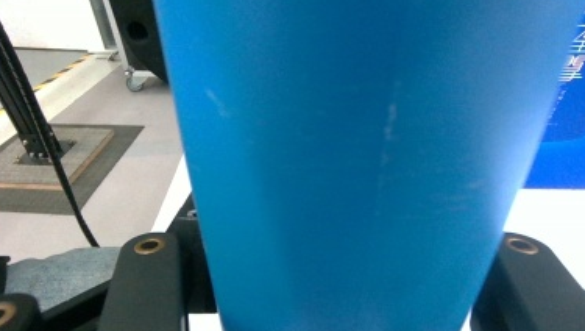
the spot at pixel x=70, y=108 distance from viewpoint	1.8 m
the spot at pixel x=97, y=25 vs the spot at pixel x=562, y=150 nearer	The spot at pixel x=562, y=150
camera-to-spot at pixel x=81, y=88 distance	1.9 m
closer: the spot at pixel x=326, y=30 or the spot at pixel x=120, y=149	The spot at pixel x=326, y=30
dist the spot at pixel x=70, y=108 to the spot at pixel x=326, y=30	2.1 m
